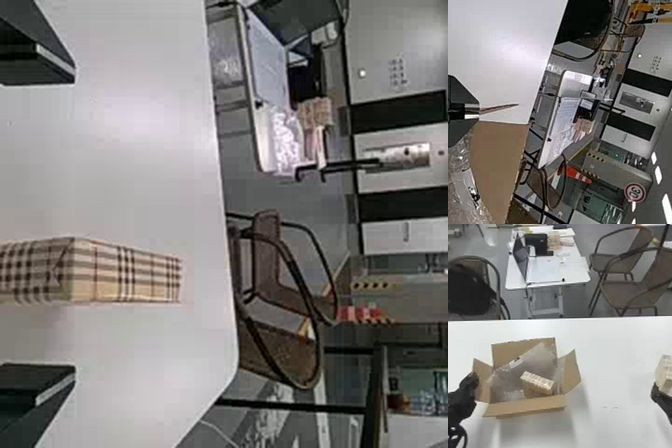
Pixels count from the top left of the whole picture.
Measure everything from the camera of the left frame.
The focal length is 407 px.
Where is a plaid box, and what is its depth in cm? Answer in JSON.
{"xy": [57, 271], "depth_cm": 18.9}
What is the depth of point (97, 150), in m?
0.374
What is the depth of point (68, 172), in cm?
33.8
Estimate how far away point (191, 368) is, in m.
0.493
